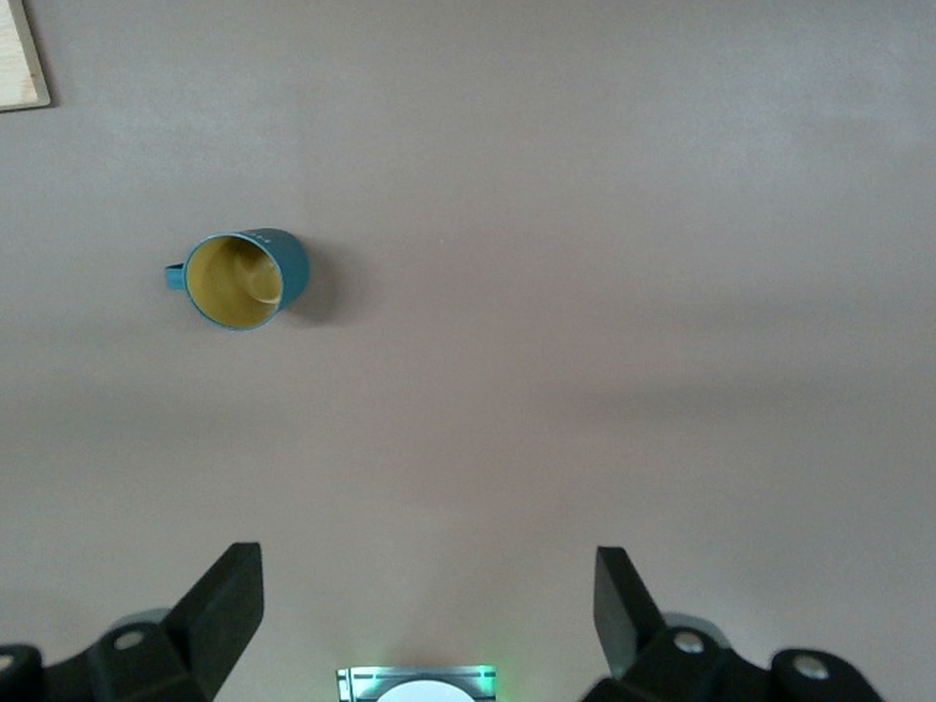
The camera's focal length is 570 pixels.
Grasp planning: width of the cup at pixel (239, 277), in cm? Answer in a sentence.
The real width of the cup at pixel (239, 277) is roughly 11.2 centimeters.
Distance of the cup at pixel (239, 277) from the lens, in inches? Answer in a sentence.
Measured from the camera, the cup at pixel (239, 277) is 21.9 inches away.
